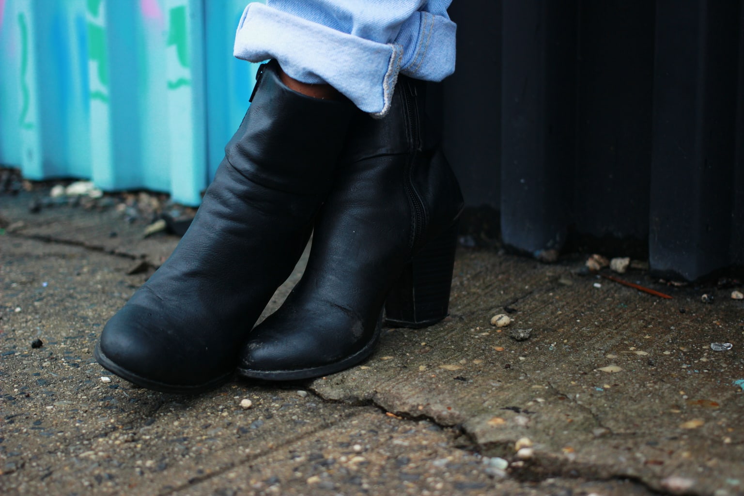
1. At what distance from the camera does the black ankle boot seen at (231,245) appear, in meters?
Around 0.829 meters.
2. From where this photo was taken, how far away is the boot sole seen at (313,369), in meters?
Around 0.824 meters.
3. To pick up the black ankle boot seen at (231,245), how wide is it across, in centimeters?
Around 8.3 centimeters.
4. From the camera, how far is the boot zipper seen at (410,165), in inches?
Around 34.6 inches.
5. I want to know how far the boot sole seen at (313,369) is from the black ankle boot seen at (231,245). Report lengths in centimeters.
Around 11.4 centimeters.
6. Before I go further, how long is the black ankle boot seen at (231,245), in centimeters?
Around 25.7 centimeters.
